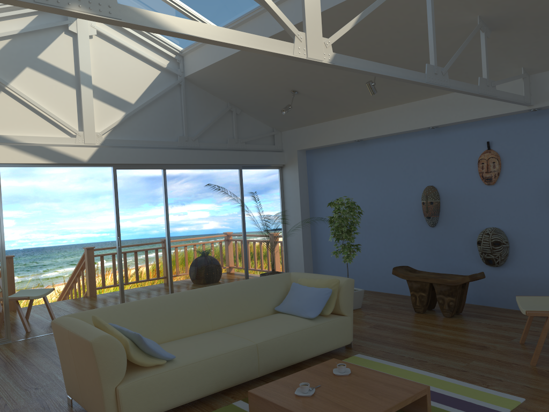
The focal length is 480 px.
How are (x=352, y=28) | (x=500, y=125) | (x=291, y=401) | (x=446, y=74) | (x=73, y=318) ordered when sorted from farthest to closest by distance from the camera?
(x=500, y=125), (x=352, y=28), (x=446, y=74), (x=73, y=318), (x=291, y=401)

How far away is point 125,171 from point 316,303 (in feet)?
11.1

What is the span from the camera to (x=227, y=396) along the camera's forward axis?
11.4 ft

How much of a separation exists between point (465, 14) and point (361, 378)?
3.32 meters

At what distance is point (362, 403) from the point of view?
8.96ft

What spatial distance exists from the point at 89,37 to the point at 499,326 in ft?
19.1

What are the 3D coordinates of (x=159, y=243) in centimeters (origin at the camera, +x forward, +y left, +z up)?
(652, 158, -51)

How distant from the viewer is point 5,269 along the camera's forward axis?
210 inches

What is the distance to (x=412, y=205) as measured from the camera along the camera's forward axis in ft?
20.9

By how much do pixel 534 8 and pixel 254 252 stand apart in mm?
5020

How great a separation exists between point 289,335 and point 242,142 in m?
4.20

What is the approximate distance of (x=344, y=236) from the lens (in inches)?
226

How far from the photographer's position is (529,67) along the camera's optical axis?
15.9ft

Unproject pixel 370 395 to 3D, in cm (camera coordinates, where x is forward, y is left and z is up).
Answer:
(284, -57, -113)

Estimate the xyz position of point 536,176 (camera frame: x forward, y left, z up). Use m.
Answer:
(5.16, -2.84, 0.32)

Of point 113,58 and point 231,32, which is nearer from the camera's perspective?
point 231,32

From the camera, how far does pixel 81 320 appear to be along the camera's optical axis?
3359 mm

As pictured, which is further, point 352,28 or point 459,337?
point 352,28

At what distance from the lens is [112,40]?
621 cm

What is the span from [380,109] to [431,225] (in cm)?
168

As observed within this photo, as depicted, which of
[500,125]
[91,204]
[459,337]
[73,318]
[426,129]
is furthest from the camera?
[91,204]

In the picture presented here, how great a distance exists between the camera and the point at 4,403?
11.8ft

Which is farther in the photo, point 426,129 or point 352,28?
point 426,129
